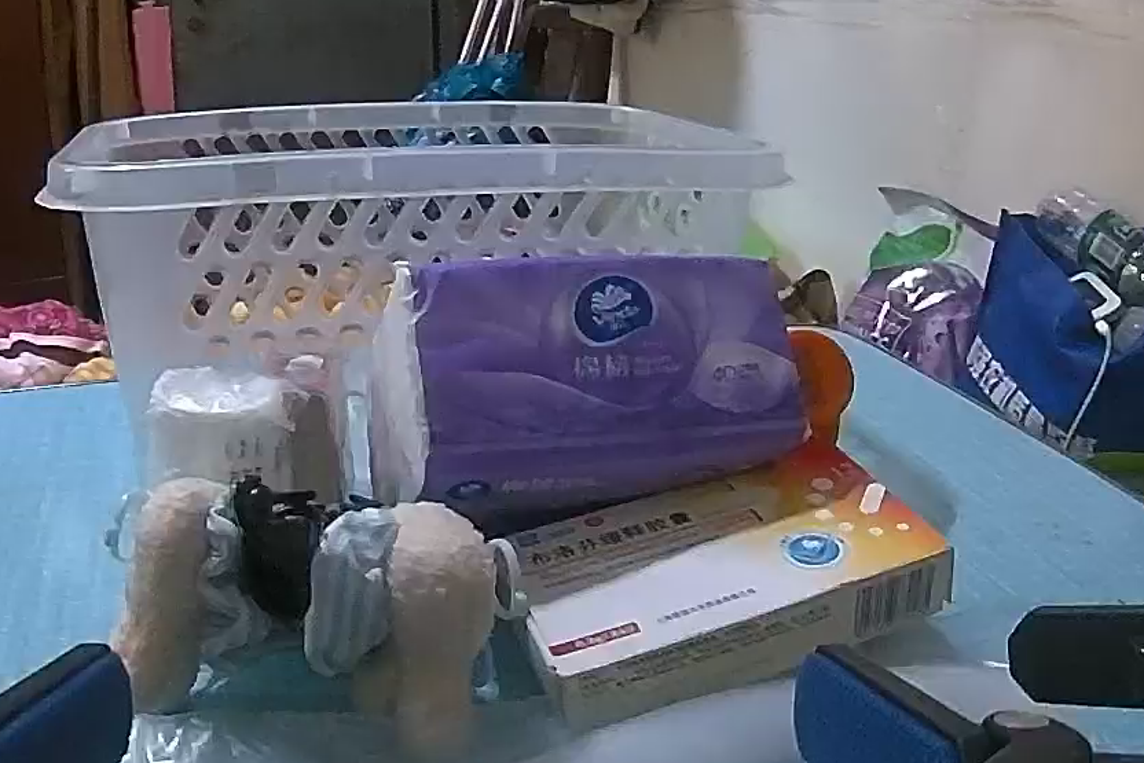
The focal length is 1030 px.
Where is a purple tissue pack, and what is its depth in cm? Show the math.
Location: (525, 384)
Opposite edges: (581, 258), (591, 507)
Size in the image = √((591 - 581)² + (507 - 258)²) = 249 px
Actual size ≈ 7.4 cm
Depth = focal length × actual size / size in the image = 1030 × 7.4 / 249 = 30.6 cm
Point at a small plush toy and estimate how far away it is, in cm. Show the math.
Location: (395, 595)
Opposite edges: (128, 578), (485, 641)
Size in the image = √((485 - 128)² + (641 - 578)²) = 363 px
Actual size ≈ 8.9 cm
Depth = focal length × actual size / size in the image = 1030 × 8.9 / 363 = 25.3 cm
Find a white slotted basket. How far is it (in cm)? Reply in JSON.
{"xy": [242, 235], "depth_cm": 34.0}
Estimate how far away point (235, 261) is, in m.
0.344
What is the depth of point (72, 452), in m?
0.427
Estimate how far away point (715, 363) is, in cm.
30.4
